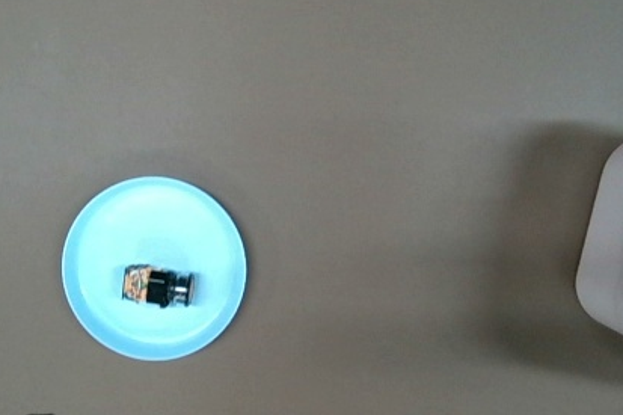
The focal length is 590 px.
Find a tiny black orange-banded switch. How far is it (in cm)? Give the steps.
Position in the image: (148, 282)
Opposite edges: (124, 279), (192, 293)
Size in the image = √((192 - 124)² + (293 - 279)²) = 69 px
Actual size ≈ 6.9 cm
Depth = focal length · actual size / size in the image = 590 · 6.9 / 69 = 59.0 cm
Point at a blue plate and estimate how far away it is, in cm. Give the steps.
Position in the image: (148, 221)
Opposite edges: (89, 203), (220, 334)
Size in the image = √((220 - 89)² + (334 - 203)²) = 185 px
Actual size ≈ 18.7 cm
Depth = focal length · actual size / size in the image = 590 · 18.7 / 185 = 59.6 cm
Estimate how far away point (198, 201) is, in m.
0.59
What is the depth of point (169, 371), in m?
0.61
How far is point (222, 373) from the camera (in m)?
0.61
